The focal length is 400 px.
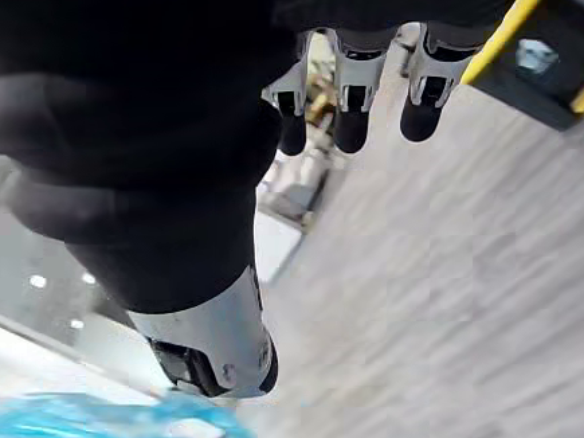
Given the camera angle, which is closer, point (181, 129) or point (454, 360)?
point (181, 129)

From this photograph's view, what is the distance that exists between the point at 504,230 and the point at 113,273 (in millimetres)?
1513

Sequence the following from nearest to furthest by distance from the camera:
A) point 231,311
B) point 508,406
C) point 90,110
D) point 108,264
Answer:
point 90,110 < point 108,264 < point 231,311 < point 508,406

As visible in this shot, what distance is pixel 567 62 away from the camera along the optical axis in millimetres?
1116

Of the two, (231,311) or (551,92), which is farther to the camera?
(551,92)

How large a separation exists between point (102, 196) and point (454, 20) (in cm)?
7.5

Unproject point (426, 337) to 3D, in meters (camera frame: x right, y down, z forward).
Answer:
(0.501, 0.444, 1.503)

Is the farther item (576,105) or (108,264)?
(576,105)

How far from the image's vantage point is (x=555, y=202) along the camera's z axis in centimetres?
121.3

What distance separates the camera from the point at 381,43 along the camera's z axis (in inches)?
5.15

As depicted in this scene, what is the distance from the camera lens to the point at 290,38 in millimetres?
67

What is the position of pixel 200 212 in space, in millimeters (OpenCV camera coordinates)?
(-18, -1, 79)

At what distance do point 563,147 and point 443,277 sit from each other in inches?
24.29

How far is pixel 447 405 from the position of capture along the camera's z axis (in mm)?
1183

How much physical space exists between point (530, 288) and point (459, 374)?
0.332 m

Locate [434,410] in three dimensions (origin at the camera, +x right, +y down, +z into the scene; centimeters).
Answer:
(43.8, 59.0, 123.4)

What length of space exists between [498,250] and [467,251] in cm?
18.7

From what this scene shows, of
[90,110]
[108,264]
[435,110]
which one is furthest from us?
[435,110]

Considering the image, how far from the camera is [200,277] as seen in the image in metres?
0.096

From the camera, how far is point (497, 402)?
1.014 meters

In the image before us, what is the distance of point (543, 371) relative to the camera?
0.940 meters

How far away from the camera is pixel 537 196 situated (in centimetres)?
131.3

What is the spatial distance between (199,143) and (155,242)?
25mm
